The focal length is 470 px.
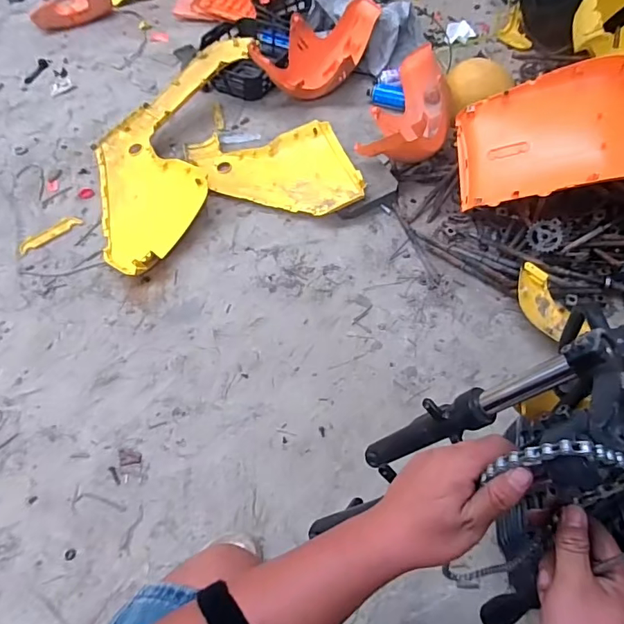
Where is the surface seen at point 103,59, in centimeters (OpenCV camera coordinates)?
(-76.6, -94.7, 188.0)

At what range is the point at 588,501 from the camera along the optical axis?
1.188ft

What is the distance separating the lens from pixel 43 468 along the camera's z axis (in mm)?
1004

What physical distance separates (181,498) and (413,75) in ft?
4.502

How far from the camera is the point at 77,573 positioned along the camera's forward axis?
884 millimetres

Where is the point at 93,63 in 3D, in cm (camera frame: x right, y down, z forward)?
(-79.7, -92.8, 187.1)

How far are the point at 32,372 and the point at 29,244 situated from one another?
40.9cm

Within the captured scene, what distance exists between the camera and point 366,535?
1.156 ft

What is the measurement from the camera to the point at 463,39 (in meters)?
1.787

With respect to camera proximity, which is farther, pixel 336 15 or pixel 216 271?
pixel 336 15

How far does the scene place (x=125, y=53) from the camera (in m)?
1.907

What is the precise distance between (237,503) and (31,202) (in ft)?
3.606

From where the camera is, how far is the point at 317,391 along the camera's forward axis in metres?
1.038

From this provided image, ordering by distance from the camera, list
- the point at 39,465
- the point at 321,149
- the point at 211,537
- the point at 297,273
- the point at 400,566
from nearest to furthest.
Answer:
1. the point at 400,566
2. the point at 211,537
3. the point at 39,465
4. the point at 297,273
5. the point at 321,149

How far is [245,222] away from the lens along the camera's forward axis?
1343 mm

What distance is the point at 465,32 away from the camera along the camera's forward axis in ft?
5.834

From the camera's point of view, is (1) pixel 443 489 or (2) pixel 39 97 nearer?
(1) pixel 443 489

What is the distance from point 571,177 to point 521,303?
1.141 feet

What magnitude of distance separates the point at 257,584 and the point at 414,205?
1.140 meters

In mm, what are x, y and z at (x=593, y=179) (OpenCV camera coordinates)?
(676, -314, 1056)

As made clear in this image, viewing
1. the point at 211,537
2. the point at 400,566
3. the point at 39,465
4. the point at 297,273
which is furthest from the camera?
the point at 297,273

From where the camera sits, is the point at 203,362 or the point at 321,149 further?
the point at 321,149

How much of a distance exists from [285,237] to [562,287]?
2.376ft
